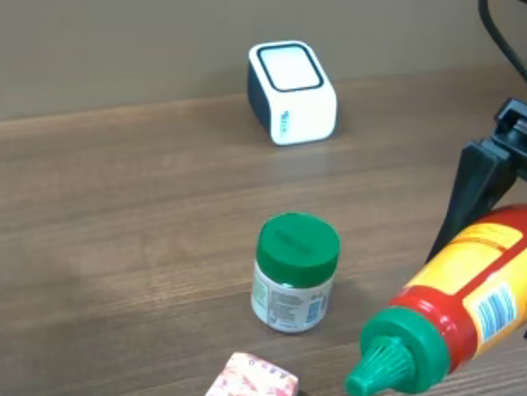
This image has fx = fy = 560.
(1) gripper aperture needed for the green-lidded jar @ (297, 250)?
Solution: 0.063 metres
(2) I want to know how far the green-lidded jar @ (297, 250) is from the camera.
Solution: 0.439 metres
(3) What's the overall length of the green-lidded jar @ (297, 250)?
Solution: 0.099 metres
